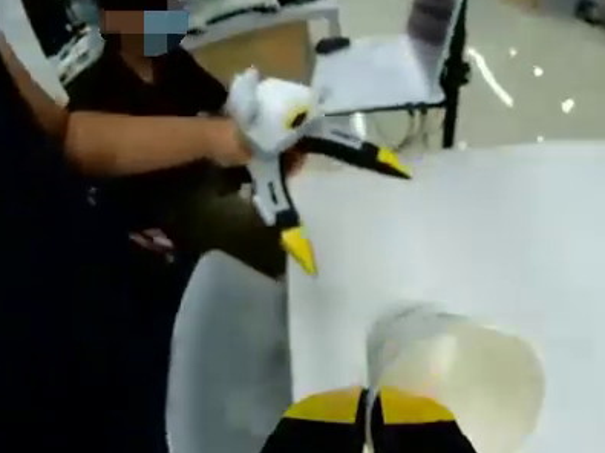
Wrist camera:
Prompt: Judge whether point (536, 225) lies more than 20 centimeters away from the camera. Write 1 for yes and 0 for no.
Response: 1

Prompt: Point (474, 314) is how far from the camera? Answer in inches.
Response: The camera is 17.5 inches from point (474, 314).

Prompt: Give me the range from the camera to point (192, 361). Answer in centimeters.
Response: Depth: 38.9 centimeters.

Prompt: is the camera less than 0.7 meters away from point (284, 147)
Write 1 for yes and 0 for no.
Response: 1

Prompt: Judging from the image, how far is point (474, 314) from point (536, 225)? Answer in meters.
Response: Close to 0.233 meters.

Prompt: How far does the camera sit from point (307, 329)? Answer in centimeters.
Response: The depth is 50.5 centimeters.

